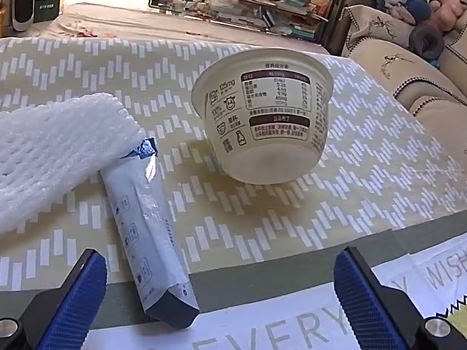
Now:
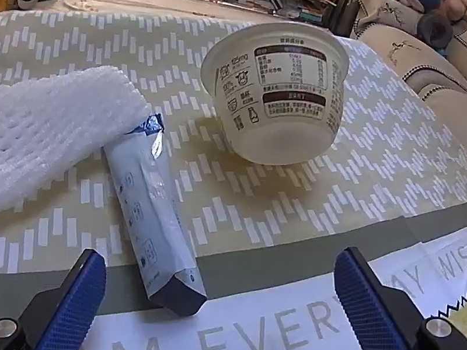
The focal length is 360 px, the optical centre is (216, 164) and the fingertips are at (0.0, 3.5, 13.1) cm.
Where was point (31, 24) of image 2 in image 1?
[28, 51]
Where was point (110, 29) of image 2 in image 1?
[104, 55]
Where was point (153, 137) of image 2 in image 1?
[147, 161]
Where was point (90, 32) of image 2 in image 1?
[85, 59]
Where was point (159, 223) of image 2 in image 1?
[153, 242]
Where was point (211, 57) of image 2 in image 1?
[200, 83]
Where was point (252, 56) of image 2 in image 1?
[239, 81]
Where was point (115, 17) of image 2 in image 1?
[109, 43]
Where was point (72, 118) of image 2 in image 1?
[70, 144]
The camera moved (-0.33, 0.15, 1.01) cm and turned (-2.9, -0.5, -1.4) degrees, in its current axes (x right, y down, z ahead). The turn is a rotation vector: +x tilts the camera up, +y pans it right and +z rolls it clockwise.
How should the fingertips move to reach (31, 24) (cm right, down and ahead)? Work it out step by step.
In image 1: (28, 51)
Lens distortion: too large to triangulate
Depth ≈ 24.5 cm
Right of the camera ≈ -14.8 cm
Down from the camera ≈ -11.2 cm
From the fingertips = (right, down, depth) − fingertips = (-14.8, -11.2, 24.5) − (0.0, 3.5, 13.1) = (-14.8, -14.7, 11.4) cm
Is that point where the fingertips would close? no
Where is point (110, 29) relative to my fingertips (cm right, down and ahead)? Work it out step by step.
In image 1: (104, 55)
Lens distortion: too large to triangulate
Depth ≈ 27.0 cm
Right of the camera ≈ -8.6 cm
Down from the camera ≈ -11.0 cm
From the fingertips = (right, down, depth) − fingertips = (-8.6, -11.0, 27.0) − (0.0, 3.5, 13.1) = (-8.6, -14.5, 13.9) cm
Is that point where the fingertips would close? no
